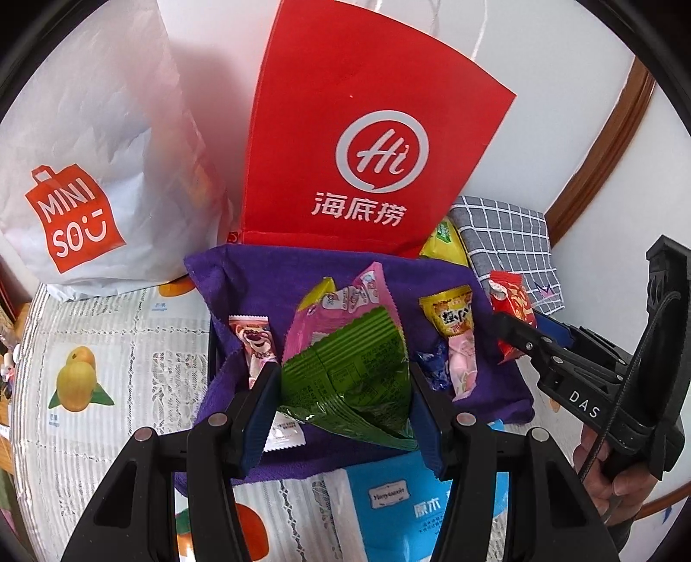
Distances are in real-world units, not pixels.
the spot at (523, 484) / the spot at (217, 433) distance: 93mm
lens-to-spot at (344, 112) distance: 164mm
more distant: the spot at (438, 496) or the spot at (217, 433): the spot at (438, 496)
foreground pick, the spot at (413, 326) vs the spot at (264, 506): the spot at (264, 506)
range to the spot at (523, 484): 49mm
